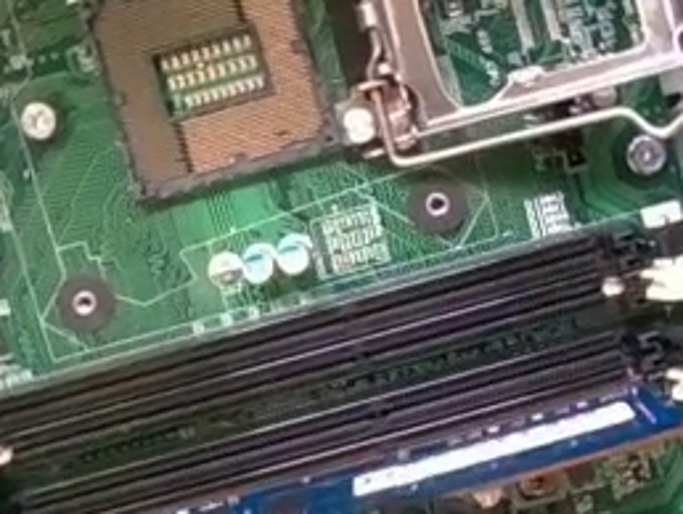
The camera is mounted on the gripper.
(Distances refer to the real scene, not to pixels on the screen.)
est. distance the point at (594, 25) to the point at (252, 202):
8 cm
depth of the point at (652, 176):
21 cm
the point at (602, 483) range from camera:
22 cm
point-to-point distance the point at (652, 176)–the point at (562, 311):
3 cm
line length the point at (602, 483) to the point at (239, 123):
11 cm
the point at (157, 83) distance from viewpoint:
21 cm
